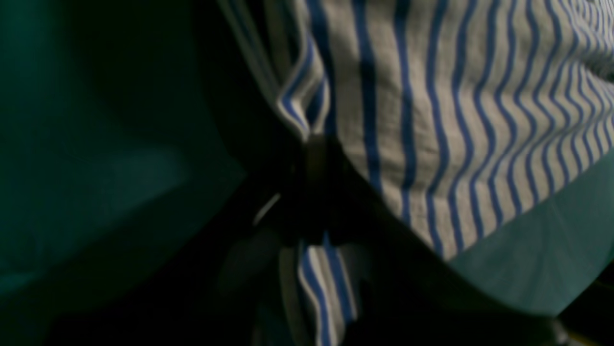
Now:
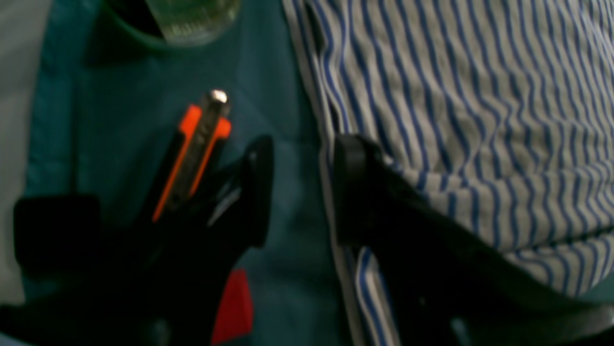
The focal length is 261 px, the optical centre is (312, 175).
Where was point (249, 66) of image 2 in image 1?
out of view
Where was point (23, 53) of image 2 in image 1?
out of view
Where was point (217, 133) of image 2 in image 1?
out of view
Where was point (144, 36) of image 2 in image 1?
out of view
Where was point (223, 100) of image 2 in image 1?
out of view
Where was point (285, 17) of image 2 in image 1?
out of view
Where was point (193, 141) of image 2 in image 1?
out of view
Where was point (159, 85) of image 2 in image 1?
out of view
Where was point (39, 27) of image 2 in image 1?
out of view
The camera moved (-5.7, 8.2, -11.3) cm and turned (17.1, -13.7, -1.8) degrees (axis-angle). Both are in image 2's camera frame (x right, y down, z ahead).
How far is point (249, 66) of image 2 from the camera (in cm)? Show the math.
Match in image 1: out of view, so can't triangulate
Estimated depth: about 20.5 cm
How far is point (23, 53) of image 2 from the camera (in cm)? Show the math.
Match in image 1: out of view, so can't triangulate
Estimated depth: about 17.7 cm
